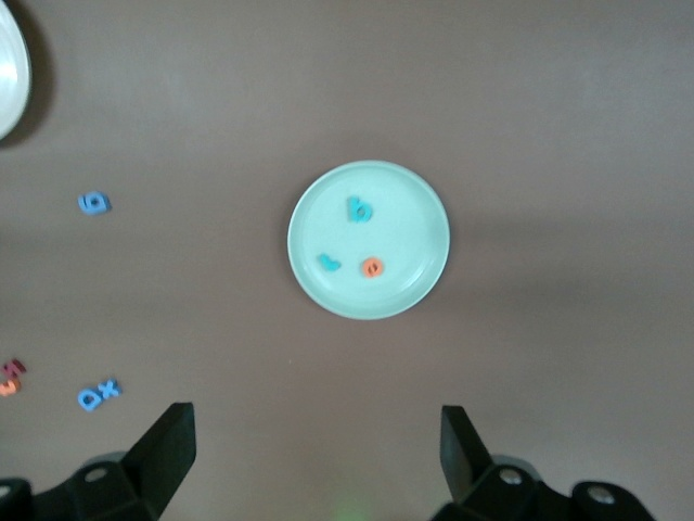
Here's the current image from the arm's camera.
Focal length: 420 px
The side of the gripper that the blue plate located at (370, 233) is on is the right.
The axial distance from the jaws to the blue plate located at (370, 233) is 377 millimetres.
